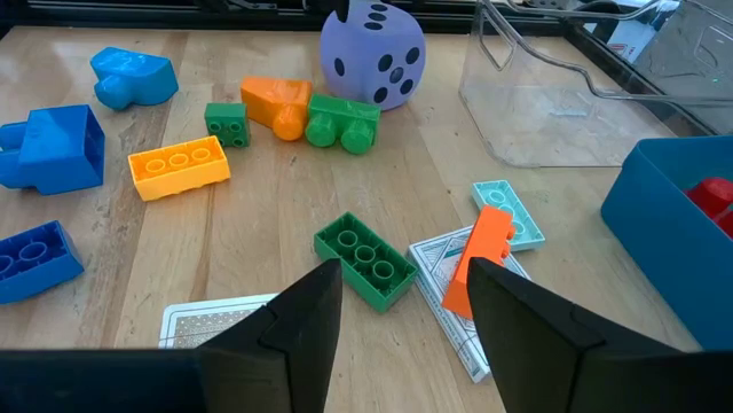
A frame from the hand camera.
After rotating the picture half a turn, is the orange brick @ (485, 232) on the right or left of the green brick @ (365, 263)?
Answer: left
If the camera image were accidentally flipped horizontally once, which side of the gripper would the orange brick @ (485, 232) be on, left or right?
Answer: left
